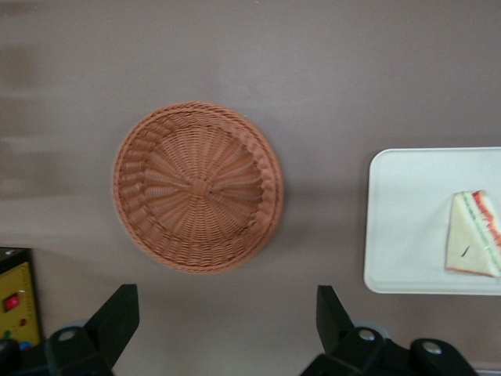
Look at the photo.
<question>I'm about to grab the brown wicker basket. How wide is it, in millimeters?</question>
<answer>289</answer>
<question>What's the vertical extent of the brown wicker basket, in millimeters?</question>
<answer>60</answer>
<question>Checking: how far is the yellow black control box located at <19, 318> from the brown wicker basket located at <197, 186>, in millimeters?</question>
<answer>440</answer>
